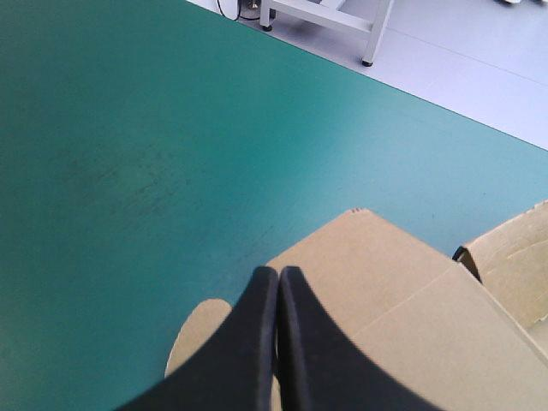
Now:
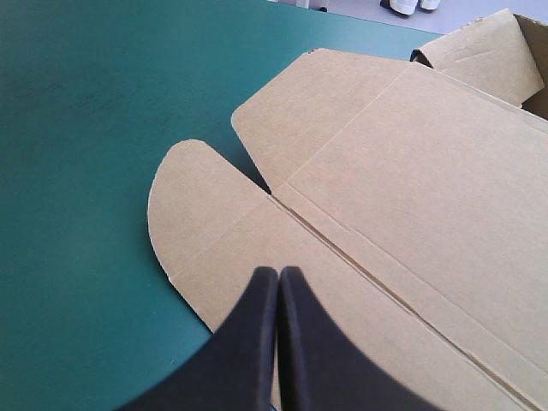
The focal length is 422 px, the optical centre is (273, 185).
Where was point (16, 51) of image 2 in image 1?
[81, 118]
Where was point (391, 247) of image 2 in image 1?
out of view
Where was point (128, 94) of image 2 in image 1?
[176, 192]
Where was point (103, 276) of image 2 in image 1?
out of view
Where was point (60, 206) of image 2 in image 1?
[95, 339]
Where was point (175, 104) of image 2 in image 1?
[218, 211]
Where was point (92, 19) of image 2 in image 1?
[157, 76]
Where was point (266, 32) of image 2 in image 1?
[326, 113]
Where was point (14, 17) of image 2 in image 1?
[83, 66]
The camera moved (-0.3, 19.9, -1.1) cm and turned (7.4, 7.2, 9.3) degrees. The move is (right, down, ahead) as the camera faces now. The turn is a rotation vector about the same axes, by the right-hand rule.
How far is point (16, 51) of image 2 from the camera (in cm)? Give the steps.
In image 1: (81, 118)
Lens distortion: small
With the camera's turn undone = (81, 118) rotated by (-7.4, -7.2, -9.3) degrees = (10, 208)
Shift in y = 208 - 51 = 157 px
Pixels from centre = 208 - 185 = 23 px
Depth = (focal length · move down - pixels from centre · move ahead) / shift = (422 · 19.9 - 23 · (-1.1)) / 157 = (8397.8 - (-25.3)) / 157 = 8423.1 / 157 = 53.7 cm
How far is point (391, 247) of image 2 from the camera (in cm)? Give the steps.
In image 1: out of view, so can't triangulate
Depth ≈ 29.2 cm
